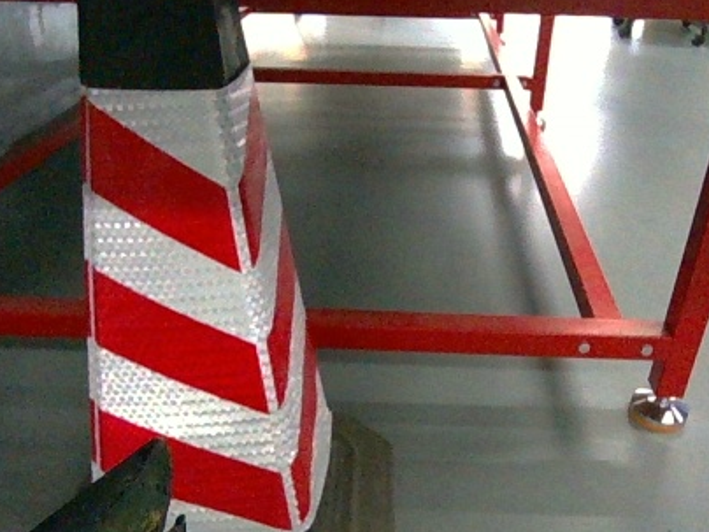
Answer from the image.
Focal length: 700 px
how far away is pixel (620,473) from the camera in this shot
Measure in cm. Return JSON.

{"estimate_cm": 83.2}

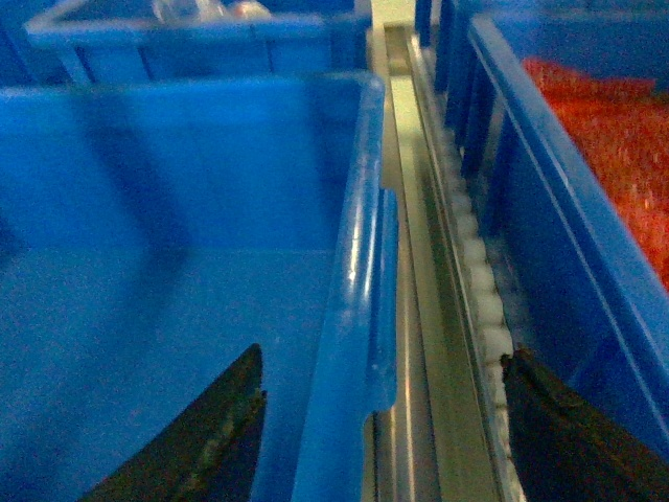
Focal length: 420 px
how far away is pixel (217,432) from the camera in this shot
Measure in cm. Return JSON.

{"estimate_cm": 7.3}

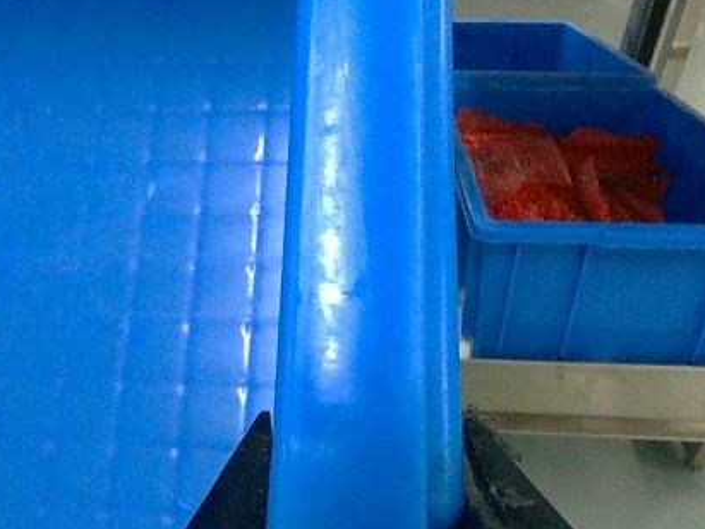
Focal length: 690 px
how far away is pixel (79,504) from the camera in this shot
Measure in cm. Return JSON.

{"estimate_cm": 21.1}

